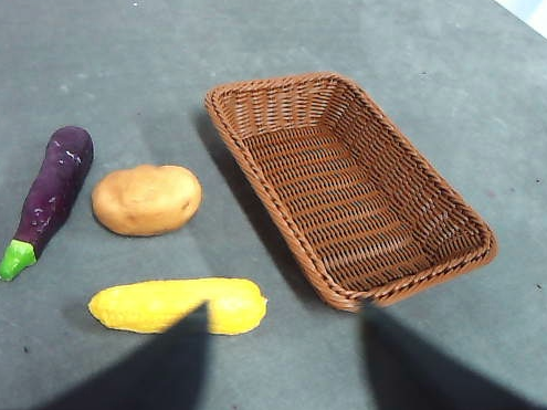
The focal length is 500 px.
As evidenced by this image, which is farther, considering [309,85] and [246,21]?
[246,21]

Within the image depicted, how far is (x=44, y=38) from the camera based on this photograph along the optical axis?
2.077ft

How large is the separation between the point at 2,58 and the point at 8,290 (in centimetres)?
32.1

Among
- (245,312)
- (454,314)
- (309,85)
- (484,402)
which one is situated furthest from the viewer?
(309,85)

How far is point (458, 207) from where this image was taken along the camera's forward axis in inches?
19.10

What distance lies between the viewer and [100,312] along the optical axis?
379 mm

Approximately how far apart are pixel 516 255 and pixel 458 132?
0.687 feet

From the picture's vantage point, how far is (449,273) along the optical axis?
42.5cm

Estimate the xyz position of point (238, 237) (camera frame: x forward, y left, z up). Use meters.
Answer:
(0.487, 0.034, -0.031)

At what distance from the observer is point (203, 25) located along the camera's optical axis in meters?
0.74

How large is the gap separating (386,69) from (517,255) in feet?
1.16

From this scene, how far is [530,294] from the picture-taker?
20.15 inches

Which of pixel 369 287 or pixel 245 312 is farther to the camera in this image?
pixel 369 287

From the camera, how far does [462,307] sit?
48.2cm

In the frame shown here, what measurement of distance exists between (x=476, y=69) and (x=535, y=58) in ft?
0.54

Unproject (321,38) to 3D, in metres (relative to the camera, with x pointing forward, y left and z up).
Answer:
(0.788, -0.074, 0.261)

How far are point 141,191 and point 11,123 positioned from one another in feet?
0.65

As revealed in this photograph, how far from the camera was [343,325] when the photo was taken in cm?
44.2

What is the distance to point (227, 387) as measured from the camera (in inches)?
15.08

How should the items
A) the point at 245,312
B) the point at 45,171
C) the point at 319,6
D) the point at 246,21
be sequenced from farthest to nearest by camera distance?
the point at 319,6
the point at 246,21
the point at 45,171
the point at 245,312

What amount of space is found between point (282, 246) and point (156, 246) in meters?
0.12

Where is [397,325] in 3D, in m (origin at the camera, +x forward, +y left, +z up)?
(0.112, -0.028, -0.027)
